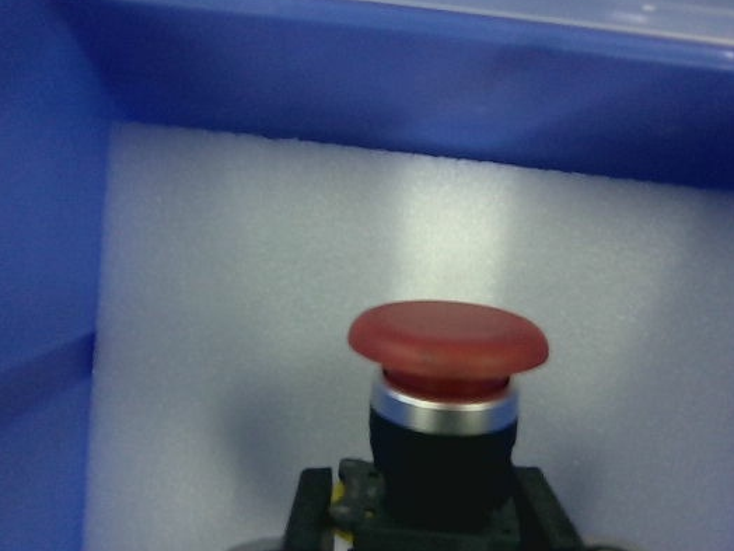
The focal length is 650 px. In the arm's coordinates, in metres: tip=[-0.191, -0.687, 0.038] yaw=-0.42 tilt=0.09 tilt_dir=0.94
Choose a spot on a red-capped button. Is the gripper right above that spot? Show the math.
Red-capped button: at (443, 349)
Going straight down, the gripper lands at: (420, 506)
Gap right in the image ≈ 0.003 m
Gap up in the image ≈ 0.042 m
Image right, in the arm's axes = (cos(yaw), sin(yaw)) = (cos(-0.42), sin(-0.42)) = (0.913, -0.408)
Image up, in the arm's axes = (-sin(yaw), cos(yaw)) = (0.408, 0.913)
Move = gap right * image right + gap up * image up = 0.003 * (0.913, -0.408) + 0.042 * (0.408, 0.913) = (0.020, 0.037) m
New position = tip + move = (-0.191, -0.687) + (0.020, 0.037) = (-0.171, -0.650) m
Length of the move = sqrt(0.020^2 + 0.037^2) = 0.042 m
Lined up (within 0.02 m)? 0.042 >= 0.02, so no
